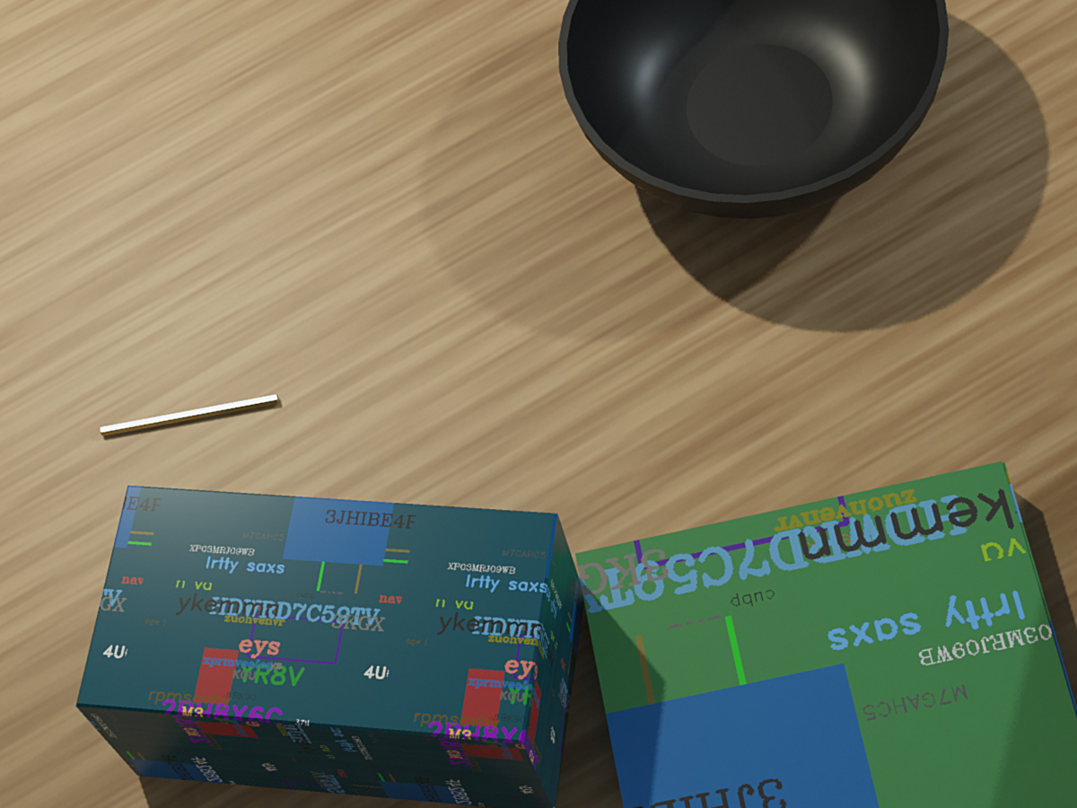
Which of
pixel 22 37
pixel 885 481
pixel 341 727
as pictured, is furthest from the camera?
pixel 22 37

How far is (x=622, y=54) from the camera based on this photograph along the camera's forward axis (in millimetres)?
872

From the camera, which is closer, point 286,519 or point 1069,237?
point 286,519

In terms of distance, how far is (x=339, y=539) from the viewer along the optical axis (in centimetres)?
74.3

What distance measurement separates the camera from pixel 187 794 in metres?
0.782

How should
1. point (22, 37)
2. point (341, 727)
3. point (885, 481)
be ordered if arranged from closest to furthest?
point (341, 727) → point (885, 481) → point (22, 37)

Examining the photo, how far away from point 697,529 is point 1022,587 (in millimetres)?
103

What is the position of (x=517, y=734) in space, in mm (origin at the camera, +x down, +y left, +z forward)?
(96, 6, 706)

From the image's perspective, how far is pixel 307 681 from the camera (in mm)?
723

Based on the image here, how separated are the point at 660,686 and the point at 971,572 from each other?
10.3cm

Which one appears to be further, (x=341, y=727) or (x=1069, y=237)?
(x=1069, y=237)

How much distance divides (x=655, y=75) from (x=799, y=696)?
0.246m

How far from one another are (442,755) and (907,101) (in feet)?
0.936

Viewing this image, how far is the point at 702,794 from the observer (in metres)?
0.739

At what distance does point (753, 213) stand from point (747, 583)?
12.7 cm

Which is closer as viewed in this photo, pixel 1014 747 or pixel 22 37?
pixel 1014 747

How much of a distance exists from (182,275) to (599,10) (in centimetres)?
17.6

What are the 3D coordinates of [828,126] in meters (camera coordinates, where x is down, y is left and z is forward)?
(-0.098, -0.102, 0.859)

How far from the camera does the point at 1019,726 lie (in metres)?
0.735

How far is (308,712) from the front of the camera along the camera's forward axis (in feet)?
2.357

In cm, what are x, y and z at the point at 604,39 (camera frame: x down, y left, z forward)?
(-12.9, -2.3, 86.7)

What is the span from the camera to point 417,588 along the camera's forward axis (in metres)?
0.732

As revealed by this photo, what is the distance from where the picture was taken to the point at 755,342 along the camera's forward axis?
82.8 cm
